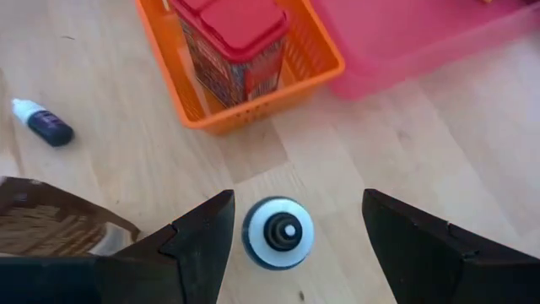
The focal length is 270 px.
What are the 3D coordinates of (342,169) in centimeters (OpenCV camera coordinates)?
(5.6, 1.3, 21.9)

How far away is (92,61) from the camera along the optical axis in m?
0.232

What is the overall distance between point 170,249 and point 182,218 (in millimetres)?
18

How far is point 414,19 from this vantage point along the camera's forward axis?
0.893 feet

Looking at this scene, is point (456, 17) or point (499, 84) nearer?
point (499, 84)

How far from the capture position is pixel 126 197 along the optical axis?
0.202 meters

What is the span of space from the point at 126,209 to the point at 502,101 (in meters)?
0.333

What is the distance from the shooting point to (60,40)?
0.235 m

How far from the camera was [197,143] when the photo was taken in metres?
0.217

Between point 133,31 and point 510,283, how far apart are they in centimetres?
28.9

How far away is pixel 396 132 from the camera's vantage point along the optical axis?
232 mm

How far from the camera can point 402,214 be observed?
0.263 ft

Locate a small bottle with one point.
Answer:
(278, 234)

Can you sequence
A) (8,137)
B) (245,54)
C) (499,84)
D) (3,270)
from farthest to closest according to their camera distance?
1. (499,84)
2. (8,137)
3. (245,54)
4. (3,270)

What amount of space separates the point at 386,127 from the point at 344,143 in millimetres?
40

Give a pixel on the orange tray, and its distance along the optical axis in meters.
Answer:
(316,62), 0.202 meters

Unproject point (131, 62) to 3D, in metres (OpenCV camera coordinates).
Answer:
(-0.122, -0.078, 0.235)

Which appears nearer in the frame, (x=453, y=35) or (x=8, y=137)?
(x=8, y=137)

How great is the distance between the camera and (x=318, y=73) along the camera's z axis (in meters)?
0.204
